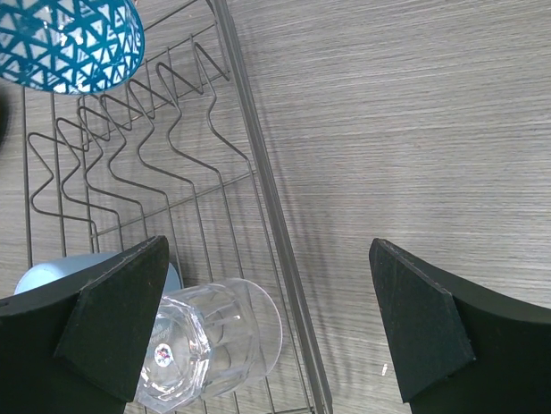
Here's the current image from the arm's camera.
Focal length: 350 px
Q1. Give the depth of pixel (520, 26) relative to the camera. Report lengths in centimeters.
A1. approx. 26.6 centimeters

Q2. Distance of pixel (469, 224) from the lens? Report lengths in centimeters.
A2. approx. 25.6 centimeters

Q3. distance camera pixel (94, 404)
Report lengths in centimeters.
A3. approx. 9.2 centimeters

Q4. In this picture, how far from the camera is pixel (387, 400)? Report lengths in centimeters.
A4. approx. 25.6 centimeters

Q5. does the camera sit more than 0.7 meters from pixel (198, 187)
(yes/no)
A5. no

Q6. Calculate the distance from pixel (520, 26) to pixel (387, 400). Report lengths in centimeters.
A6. approx. 30.0 centimeters

